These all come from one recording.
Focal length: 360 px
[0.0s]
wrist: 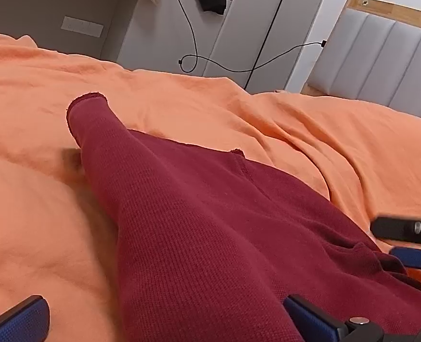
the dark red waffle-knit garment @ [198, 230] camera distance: 0.137m
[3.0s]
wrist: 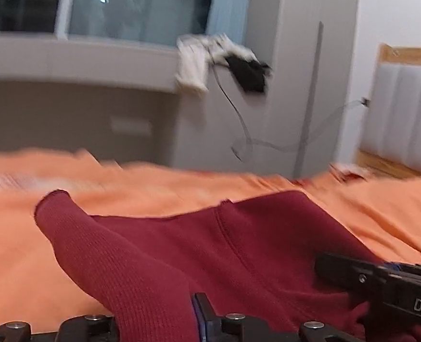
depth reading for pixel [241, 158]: 1.855m
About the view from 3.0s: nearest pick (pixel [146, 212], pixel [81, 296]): pixel [81, 296]
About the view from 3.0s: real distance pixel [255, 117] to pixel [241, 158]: 0.227m
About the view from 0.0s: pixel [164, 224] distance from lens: 0.140m
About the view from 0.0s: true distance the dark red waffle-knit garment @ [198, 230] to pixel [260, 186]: 0.137m
